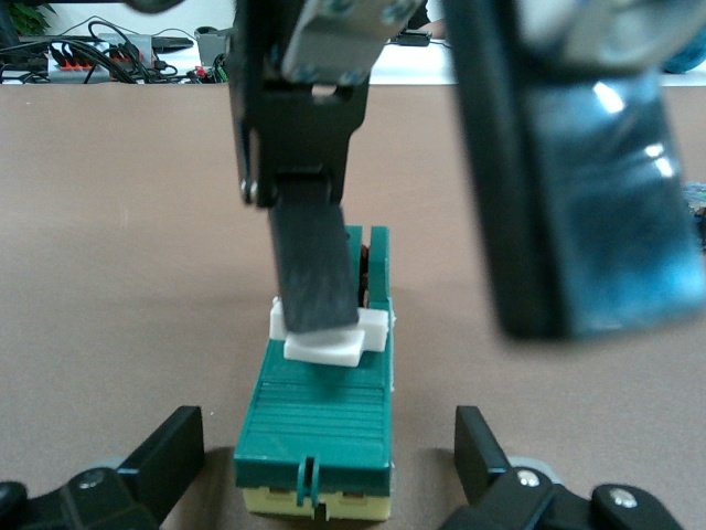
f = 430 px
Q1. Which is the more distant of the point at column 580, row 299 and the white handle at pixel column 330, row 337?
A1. the white handle at pixel column 330, row 337

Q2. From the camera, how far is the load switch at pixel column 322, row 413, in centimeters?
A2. 12.8 cm

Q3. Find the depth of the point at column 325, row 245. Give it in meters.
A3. 0.133 m

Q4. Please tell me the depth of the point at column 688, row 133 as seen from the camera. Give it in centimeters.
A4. 46.2 cm

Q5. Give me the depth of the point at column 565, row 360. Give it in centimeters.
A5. 18.6 cm

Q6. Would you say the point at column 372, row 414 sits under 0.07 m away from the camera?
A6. no

